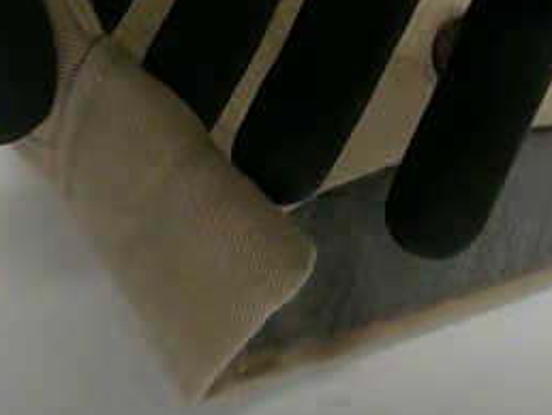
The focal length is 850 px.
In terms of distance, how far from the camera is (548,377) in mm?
202

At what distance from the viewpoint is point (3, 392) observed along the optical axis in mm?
175

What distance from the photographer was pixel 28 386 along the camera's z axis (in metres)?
0.177

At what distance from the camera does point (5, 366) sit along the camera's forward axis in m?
0.176

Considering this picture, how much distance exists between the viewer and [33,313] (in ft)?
0.591

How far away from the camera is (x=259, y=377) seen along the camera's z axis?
0.188 m

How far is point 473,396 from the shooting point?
19.7 cm

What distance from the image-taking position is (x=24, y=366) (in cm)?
17.7
